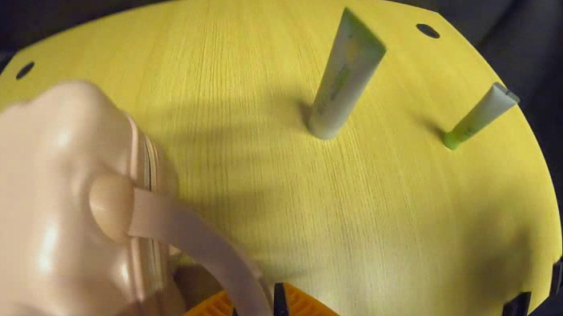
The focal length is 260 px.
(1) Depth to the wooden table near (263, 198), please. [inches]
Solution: Looking through the camera, the wooden table near (263, 198) is about 8.3in away.
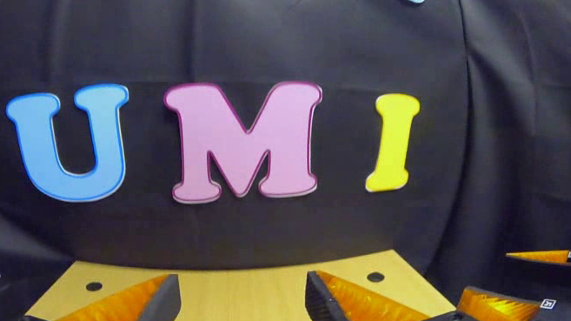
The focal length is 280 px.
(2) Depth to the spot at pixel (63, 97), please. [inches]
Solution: Looking through the camera, the spot at pixel (63, 97) is about 15.7in away.
